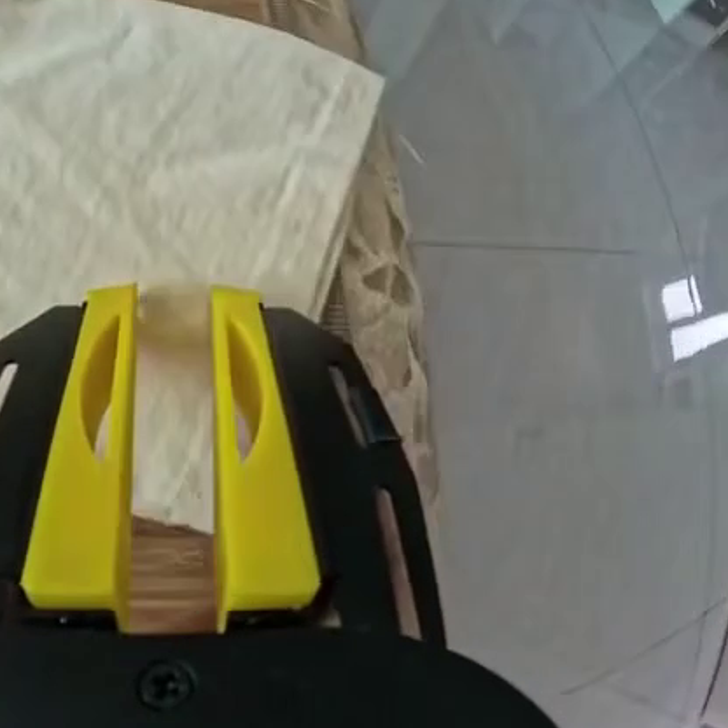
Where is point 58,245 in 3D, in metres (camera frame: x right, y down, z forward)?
(-0.118, -0.047, 0.161)

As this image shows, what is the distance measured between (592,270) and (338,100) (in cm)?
106.3

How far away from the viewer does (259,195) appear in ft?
0.631

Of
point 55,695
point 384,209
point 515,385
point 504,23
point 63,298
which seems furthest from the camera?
point 504,23

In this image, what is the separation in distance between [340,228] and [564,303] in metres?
0.980

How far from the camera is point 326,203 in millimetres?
201

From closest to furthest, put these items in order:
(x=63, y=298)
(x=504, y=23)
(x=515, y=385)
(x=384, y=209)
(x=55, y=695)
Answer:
1. (x=55, y=695)
2. (x=63, y=298)
3. (x=384, y=209)
4. (x=515, y=385)
5. (x=504, y=23)

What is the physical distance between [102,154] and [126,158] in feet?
0.037

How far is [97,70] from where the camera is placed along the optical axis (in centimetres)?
17.7

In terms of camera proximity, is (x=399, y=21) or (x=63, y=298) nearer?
(x=63, y=298)

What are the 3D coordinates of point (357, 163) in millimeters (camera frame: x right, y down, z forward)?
(1, -88, 210)

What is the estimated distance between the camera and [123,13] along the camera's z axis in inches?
7.30

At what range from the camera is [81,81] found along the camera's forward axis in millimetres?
173

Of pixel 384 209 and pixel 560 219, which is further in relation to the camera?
pixel 560 219

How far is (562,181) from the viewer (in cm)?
113.7

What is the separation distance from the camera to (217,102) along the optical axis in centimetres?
19.4

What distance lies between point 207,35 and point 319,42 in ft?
0.204

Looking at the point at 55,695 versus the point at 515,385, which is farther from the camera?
the point at 515,385

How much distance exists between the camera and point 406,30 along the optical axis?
1.070m

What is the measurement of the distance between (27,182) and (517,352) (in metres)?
0.953

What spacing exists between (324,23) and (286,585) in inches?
10.87

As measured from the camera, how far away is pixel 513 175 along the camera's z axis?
1.078 m

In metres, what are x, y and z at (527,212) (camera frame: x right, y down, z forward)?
(0.381, -0.319, 1.070)
